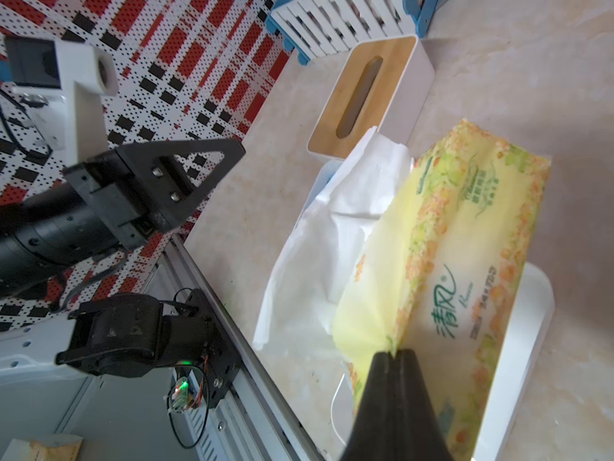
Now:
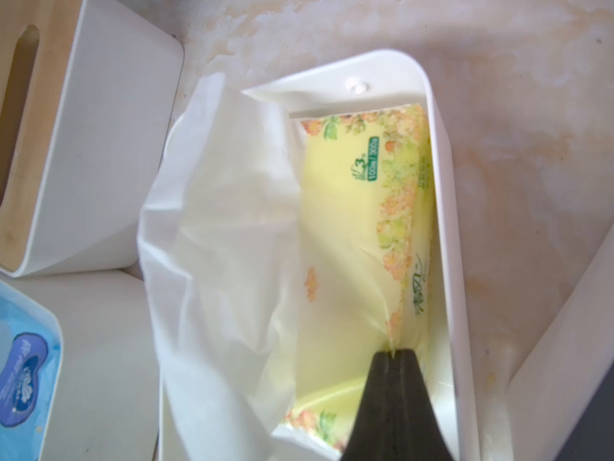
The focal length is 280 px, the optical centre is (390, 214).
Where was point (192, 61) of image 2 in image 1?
[441, 78]
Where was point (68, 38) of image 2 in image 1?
[404, 59]
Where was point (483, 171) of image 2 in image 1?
out of view
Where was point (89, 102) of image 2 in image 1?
[404, 88]
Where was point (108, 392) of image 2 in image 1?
hidden
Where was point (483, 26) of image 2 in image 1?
out of view
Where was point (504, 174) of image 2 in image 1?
out of view
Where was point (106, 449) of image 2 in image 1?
hidden
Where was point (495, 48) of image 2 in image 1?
out of view
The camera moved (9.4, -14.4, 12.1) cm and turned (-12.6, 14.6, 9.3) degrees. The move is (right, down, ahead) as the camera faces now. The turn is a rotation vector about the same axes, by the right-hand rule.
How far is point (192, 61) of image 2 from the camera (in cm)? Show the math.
Match in image 1: (441, 78)
Lens distortion: small, but non-square pixels can throw off triangulation
Depth ≈ 21.5 cm
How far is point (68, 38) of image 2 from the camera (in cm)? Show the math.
Match in image 1: (404, 59)
Lens distortion: small, but non-square pixels can throw off triangulation
Depth ≈ 16.7 cm
